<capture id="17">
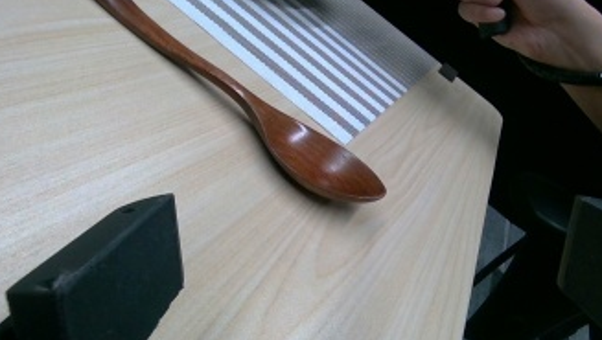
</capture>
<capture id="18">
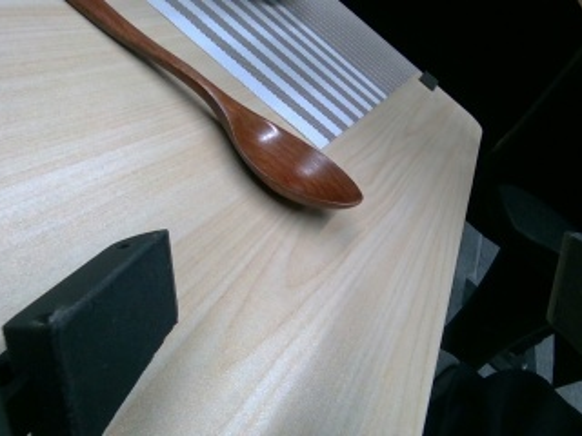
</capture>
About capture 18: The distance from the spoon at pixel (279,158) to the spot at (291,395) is 96 millimeters.
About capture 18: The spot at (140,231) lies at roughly 130 millimeters from the camera.
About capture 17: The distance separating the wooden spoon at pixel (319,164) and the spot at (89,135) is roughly 93 millimeters.
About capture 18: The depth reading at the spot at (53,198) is 123 millimeters.
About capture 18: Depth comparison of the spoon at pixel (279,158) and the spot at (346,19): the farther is the spot at (346,19).
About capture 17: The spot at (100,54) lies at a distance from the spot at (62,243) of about 101 millimeters.
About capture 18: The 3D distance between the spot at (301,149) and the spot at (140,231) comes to 83 millimeters.
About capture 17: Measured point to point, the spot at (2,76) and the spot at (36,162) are 43 millimeters apart.
